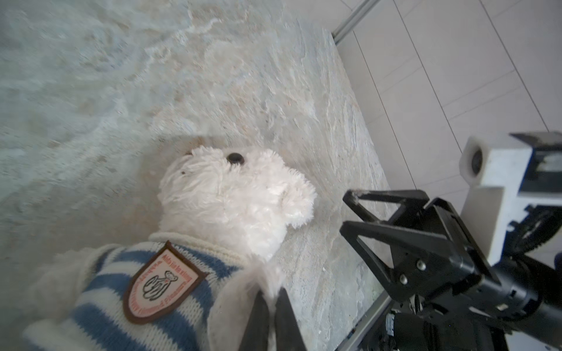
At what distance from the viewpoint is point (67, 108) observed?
0.188 m

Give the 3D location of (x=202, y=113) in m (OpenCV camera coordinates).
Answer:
(-0.096, -0.096, 0.274)

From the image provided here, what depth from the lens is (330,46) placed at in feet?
2.069

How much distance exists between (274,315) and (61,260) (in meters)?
0.185

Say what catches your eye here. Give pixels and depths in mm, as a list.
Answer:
- striped shirt (106, 288): 103 mm

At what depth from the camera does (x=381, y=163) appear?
65.6 cm

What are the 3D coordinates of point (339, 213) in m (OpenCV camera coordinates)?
(0.140, 0.052, 0.400)

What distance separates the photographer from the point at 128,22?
24.9cm

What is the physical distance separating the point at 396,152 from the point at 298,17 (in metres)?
0.477

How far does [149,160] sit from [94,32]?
0.494ft

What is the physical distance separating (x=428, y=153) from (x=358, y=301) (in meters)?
0.458

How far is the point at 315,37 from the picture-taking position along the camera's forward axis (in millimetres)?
582

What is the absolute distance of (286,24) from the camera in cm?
49.6

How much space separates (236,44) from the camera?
1.177 ft

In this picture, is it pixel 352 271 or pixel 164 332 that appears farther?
pixel 352 271

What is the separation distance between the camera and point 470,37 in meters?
0.478

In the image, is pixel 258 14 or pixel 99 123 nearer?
pixel 99 123

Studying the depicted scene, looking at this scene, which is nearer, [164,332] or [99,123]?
[164,332]
